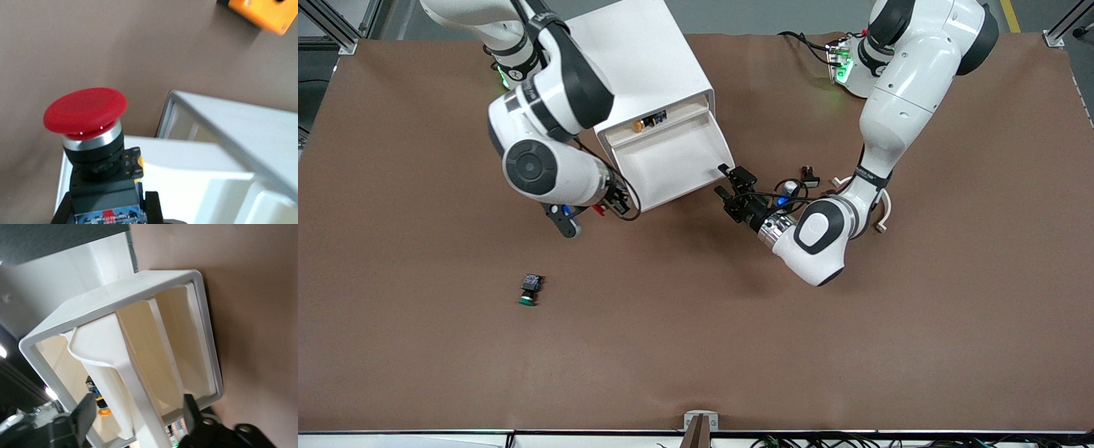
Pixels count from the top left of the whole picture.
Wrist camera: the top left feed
For point x=273, y=184 versus the red cap near x=87, y=110, the deeper object is point x=273, y=184.
Comparing point x=130, y=68 with point x=101, y=196, the object at greater depth is point x=130, y=68.
Between point x=101, y=196 and the red cap near x=87, y=110, the distance is 1.7 inches.
Between point x=241, y=76 and point x=10, y=20, the one lying at greater depth is point x=241, y=76.
The camera sees point x=20, y=89 at a depth of 14.4 inches.
Judging by eye, point x=28, y=148 is 15.9 inches from the camera.
As the crow flies, point x=273, y=184 to point x=241, y=76 is 9.6 inches.
